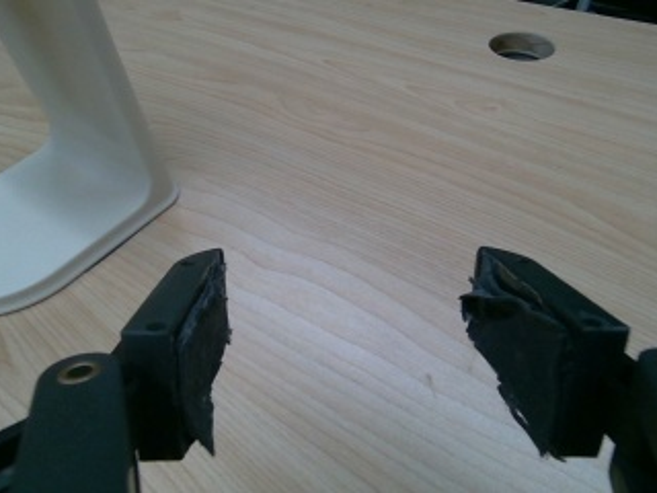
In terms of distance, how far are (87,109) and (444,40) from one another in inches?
11.10

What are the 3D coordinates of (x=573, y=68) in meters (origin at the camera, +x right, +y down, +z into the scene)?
(0.179, -0.130, 0.330)

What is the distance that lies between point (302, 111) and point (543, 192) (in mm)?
161

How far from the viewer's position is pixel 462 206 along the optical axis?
0.802 feet

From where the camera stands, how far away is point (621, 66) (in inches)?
12.93

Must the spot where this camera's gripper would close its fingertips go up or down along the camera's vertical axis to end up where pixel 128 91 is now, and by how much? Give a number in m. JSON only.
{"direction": "up", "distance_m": 0.080}

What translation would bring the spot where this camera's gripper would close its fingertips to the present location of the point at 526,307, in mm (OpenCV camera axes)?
(30, 4, -33)

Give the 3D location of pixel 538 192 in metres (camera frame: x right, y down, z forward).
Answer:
(0.115, -0.030, 0.249)

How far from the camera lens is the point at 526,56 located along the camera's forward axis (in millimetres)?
359

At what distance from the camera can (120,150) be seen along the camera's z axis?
0.23 meters

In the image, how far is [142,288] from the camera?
216mm

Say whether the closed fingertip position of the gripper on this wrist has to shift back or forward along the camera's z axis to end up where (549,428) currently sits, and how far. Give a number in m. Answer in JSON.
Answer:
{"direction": "back", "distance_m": 0.039}

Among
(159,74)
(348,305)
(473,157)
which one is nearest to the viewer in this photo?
(348,305)

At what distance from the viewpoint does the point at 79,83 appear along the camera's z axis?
206mm

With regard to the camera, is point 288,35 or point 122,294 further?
point 288,35

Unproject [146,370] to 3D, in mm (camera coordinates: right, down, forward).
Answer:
(-28, 19, 67)

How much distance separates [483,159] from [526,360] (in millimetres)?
211

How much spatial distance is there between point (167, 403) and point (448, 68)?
33.3 cm

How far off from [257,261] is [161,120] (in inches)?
6.10

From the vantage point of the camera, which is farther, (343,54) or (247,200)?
(343,54)

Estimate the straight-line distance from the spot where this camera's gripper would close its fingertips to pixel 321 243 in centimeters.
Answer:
11.9

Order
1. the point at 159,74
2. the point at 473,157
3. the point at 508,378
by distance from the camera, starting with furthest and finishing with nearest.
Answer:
the point at 159,74 > the point at 473,157 > the point at 508,378

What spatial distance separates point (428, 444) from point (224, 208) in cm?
15.9

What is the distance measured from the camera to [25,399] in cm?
18.1

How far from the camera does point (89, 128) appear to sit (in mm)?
229

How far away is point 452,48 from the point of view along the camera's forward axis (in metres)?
0.36
